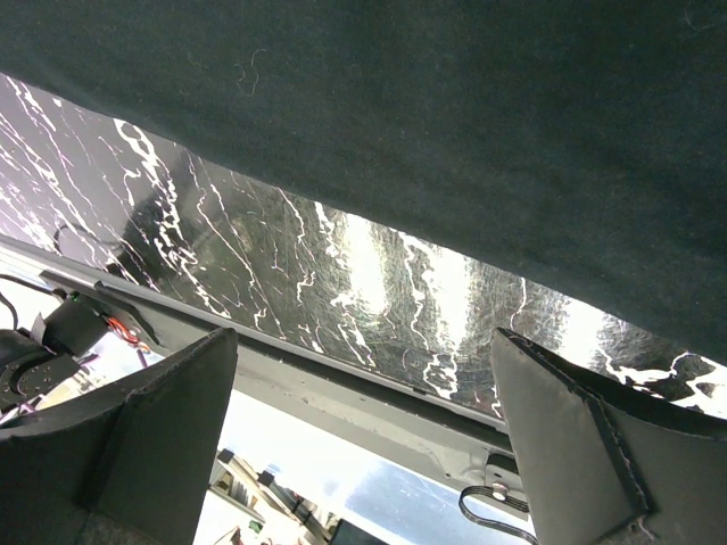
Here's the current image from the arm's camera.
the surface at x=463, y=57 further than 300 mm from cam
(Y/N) N
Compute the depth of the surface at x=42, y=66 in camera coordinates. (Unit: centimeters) 24.5 cm
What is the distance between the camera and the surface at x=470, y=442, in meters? 0.330 m
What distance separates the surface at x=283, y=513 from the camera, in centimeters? 98.8 cm
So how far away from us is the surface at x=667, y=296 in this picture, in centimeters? 16.1 cm
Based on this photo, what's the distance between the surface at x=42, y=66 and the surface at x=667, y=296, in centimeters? 32.4 cm
